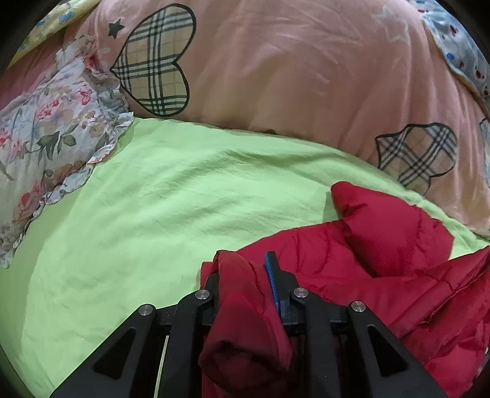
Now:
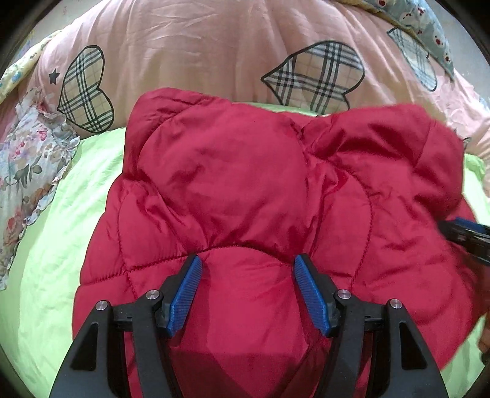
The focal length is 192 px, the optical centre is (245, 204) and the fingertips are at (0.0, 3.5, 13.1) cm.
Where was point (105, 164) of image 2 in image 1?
[169, 173]
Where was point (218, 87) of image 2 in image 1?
[330, 127]
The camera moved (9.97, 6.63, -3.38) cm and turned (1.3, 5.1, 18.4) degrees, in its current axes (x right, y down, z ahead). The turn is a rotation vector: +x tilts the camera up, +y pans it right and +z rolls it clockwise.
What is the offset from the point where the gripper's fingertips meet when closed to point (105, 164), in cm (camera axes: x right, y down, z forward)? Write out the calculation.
In image 1: (169, 173)
Lens distortion: too large to triangulate
Depth ≈ 24.1 cm
Right of the camera ≈ -22.3 cm
Down from the camera ≈ -6.3 cm
Offset = (right, down, depth) − fingertips = (-22.3, -6.3, 24.1) − (0.0, 3.5, 13.1) = (-22.3, -9.8, 11.0) cm
Would the fingertips close on that exact spot? no
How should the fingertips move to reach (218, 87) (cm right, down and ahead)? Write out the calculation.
In image 1: (330, 127)
Lens distortion: too large to triangulate
Depth ≈ 26.6 cm
Right of the camera ≈ -4.3 cm
Down from the camera ≈ -18.8 cm
Offset = (right, down, depth) − fingertips = (-4.3, -18.8, 26.6) − (0.0, 3.5, 13.1) = (-4.3, -22.3, 13.5) cm
Would the fingertips close on that exact spot? no
